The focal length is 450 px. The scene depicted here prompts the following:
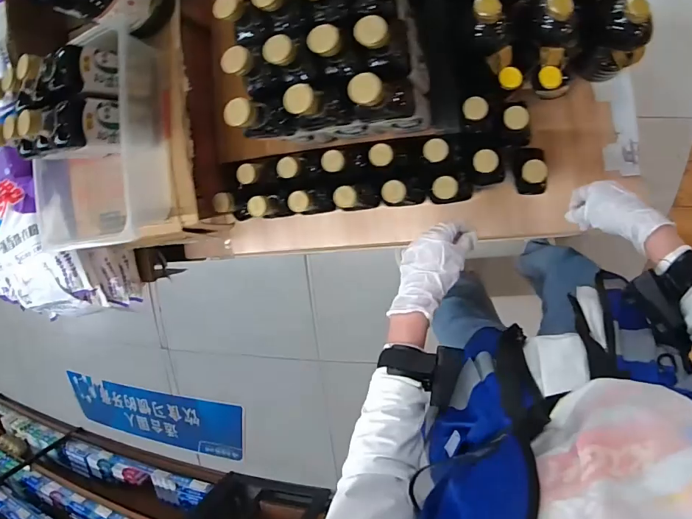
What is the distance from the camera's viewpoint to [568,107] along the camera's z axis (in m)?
0.727

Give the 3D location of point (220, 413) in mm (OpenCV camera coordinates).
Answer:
(-615, 741, 2039)

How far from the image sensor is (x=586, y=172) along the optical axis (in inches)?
29.55

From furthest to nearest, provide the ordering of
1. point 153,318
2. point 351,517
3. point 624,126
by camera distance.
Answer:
point 153,318 > point 624,126 > point 351,517

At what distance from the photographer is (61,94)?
0.508m

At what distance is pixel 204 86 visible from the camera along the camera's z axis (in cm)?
74.1

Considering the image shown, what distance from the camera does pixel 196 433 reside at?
209.8 centimetres

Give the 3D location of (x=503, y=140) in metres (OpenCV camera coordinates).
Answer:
(0.240, -0.183, 0.649)

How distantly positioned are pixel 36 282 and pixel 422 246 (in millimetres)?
768

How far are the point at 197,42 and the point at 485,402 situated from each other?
0.753 metres

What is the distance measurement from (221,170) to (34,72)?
38.4 cm

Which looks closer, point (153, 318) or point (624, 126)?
point (624, 126)

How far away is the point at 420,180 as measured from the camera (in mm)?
656

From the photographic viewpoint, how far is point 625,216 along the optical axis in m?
0.441

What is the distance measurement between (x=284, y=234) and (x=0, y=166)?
0.623 meters

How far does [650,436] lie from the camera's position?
0.209 metres

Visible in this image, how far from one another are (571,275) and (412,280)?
446 mm

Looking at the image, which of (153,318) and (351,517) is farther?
(153,318)

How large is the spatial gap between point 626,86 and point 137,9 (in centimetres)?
86.4

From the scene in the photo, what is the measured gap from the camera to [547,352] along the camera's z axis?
17.55 inches

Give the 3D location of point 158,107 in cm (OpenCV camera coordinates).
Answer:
(-30.0, -23.7, 64.3)

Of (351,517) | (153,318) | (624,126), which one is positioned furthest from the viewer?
(153,318)
